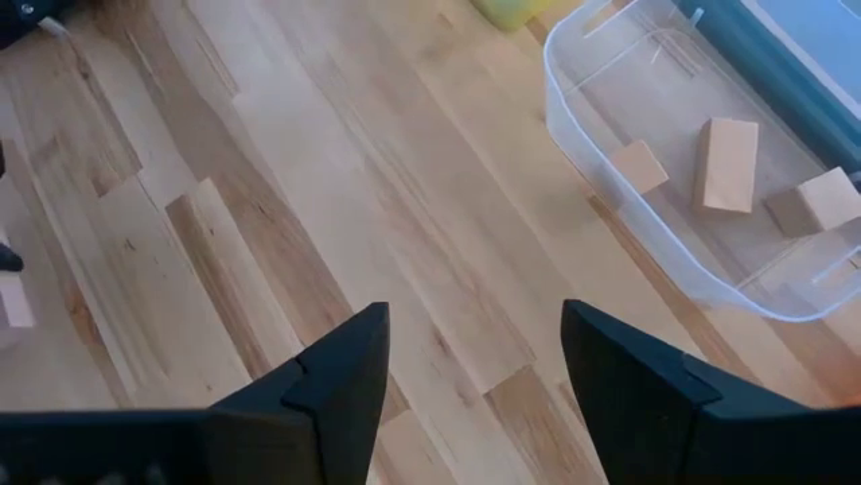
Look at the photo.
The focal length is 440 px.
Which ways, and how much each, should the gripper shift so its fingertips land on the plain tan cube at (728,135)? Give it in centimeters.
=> It's 17.8 cm to the right, 2.2 cm up and 19.4 cm forward.
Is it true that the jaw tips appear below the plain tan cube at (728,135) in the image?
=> Yes.
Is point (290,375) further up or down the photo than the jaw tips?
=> Point (290,375) is further down in the photo.
